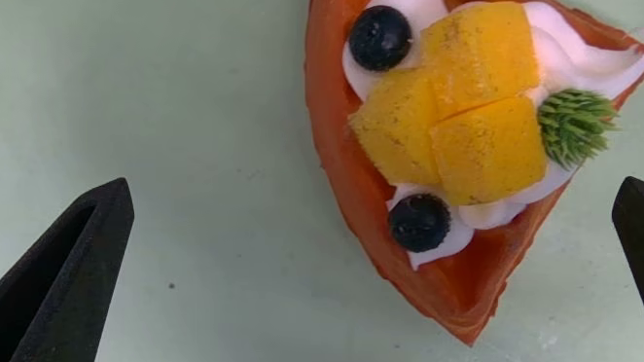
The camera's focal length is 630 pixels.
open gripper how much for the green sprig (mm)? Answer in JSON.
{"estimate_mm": 15}
